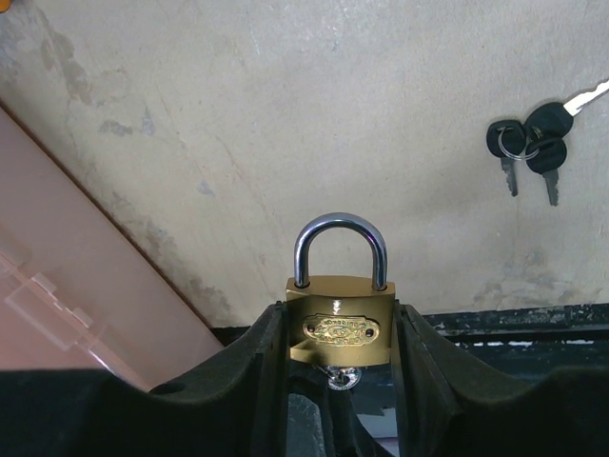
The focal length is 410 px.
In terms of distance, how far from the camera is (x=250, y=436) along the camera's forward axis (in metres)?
0.074

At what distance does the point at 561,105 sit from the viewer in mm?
212

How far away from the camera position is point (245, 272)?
44.5 centimetres

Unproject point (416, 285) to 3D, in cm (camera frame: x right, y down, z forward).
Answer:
(9.7, 4.9, 34.9)

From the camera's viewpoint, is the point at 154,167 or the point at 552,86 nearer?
the point at 552,86

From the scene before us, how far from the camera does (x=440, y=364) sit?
0.084 metres

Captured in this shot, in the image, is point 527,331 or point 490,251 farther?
point 527,331

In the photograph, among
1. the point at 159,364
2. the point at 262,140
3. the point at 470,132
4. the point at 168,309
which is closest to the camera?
the point at 470,132

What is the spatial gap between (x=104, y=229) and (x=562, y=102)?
44.5cm

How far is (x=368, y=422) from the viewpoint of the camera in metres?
0.527

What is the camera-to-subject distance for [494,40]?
0.212 meters

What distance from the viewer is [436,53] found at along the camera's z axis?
229 mm

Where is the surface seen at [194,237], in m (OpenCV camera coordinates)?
(-0.112, 0.010, 0.443)

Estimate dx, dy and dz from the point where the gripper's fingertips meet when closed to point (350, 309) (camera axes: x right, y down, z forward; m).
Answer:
(0.001, -0.001, -0.011)

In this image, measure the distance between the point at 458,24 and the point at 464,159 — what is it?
0.269 feet

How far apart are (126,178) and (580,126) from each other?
39.2cm

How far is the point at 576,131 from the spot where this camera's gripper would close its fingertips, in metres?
0.178

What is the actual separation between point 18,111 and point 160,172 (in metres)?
0.160

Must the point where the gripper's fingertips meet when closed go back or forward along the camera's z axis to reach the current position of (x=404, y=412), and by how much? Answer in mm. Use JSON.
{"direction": "back", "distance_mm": 42}

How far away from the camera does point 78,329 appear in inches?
16.35

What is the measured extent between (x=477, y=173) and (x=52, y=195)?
403 mm

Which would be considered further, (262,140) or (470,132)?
(262,140)

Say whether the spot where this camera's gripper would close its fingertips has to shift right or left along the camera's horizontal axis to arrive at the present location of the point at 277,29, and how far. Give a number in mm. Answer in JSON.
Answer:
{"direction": "left", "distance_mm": 31}

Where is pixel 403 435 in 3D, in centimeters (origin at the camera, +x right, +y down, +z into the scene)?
(2.6, 5.5, 10.6)

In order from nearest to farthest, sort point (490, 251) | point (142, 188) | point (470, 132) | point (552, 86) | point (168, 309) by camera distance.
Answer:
point (552, 86), point (470, 132), point (490, 251), point (142, 188), point (168, 309)

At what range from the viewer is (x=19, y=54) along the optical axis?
38.1cm

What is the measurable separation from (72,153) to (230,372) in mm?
428
